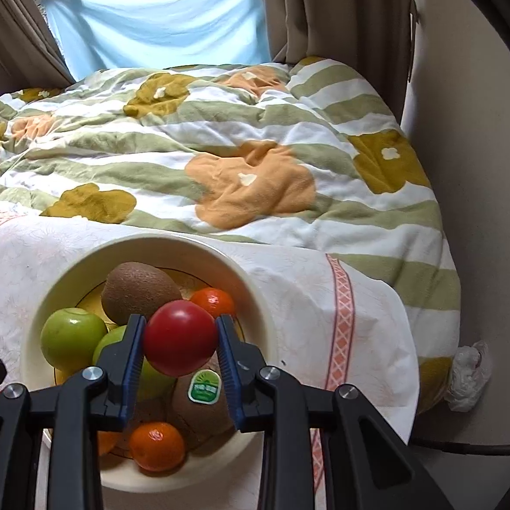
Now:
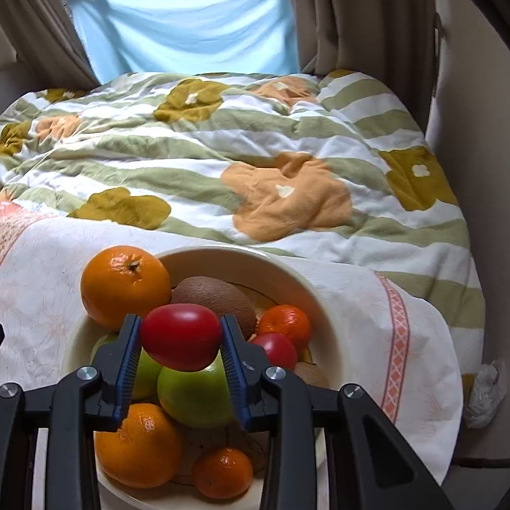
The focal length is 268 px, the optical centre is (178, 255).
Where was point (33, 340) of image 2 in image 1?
[2, 330]
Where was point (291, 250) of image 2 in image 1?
[253, 236]
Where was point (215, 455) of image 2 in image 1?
[146, 428]
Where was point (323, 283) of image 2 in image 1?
[262, 266]
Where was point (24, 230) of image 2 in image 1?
out of view
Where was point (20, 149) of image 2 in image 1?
out of view
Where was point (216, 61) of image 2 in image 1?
[188, 53]
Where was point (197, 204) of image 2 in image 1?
[161, 196]
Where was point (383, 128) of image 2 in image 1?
[353, 112]
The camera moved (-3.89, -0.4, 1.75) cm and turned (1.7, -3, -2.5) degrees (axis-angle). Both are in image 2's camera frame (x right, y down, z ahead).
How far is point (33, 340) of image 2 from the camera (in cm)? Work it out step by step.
In image 1: (2, 330)
Lens distortion: too large to triangulate
Depth by eye ≈ 23.3 cm
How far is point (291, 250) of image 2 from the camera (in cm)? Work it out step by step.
In image 1: (253, 236)
Lens distortion: too large to triangulate
Depth by eye ≈ 43.2 cm
